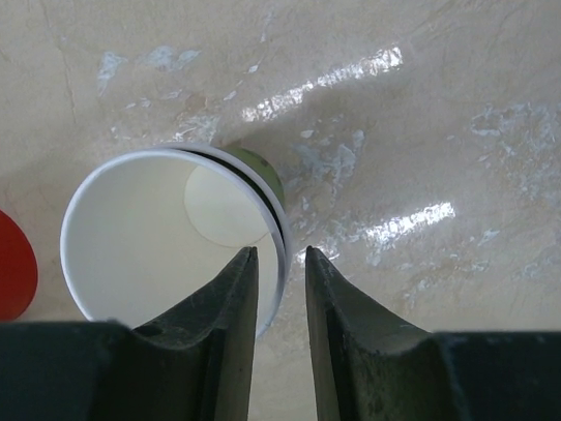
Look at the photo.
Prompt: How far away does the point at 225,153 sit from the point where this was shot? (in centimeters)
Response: 15.7cm

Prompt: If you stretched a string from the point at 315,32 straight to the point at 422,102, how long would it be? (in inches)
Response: 3.1in

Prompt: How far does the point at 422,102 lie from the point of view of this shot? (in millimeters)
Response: 251mm

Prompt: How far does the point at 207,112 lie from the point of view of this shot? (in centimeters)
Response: 26.5cm

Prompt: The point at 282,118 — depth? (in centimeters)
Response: 26.2cm

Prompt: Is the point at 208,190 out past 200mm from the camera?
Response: Yes

